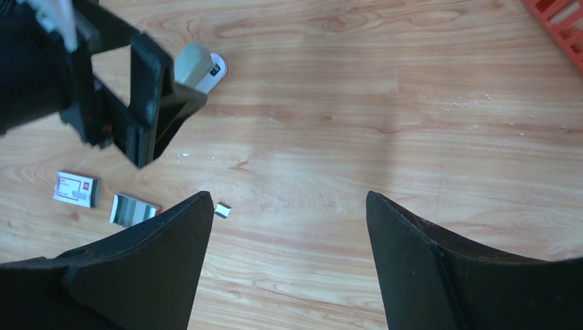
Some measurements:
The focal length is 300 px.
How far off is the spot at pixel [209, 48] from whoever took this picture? Depth: 35 centimeters.
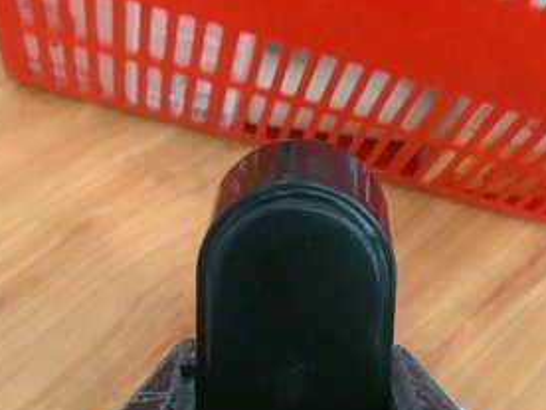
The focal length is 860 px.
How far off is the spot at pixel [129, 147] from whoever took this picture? Depth: 54 centimeters.
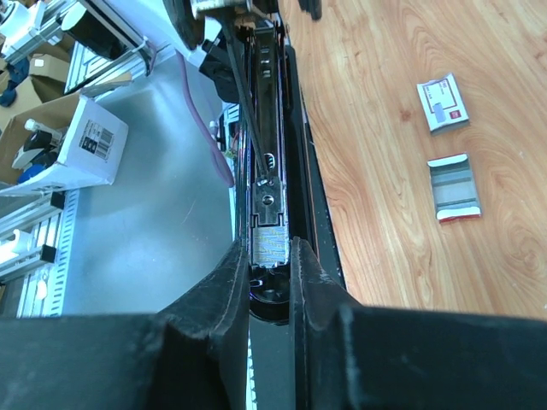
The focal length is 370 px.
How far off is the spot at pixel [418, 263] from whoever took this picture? Depth: 36 centimeters.
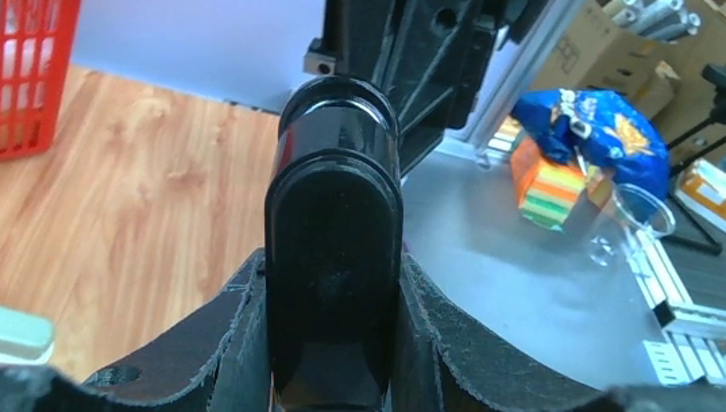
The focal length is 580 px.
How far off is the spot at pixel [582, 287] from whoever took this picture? Depth: 78 centimeters.
